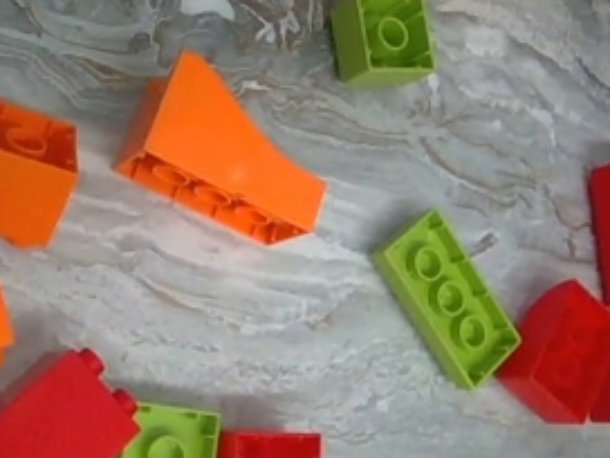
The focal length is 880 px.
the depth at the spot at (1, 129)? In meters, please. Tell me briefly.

0.263 meters or so.

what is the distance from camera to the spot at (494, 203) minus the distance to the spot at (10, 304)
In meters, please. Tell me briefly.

Just about 0.107 meters.

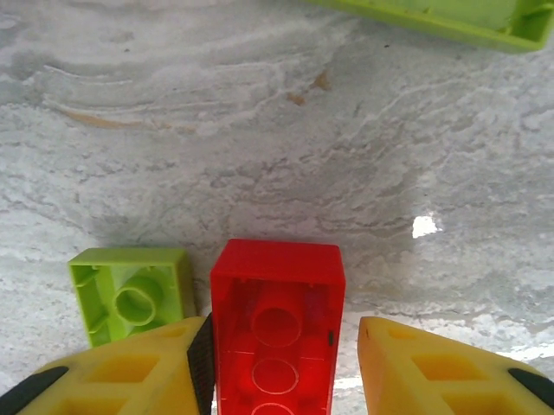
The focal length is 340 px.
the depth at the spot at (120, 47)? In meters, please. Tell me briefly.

0.087 meters or so.

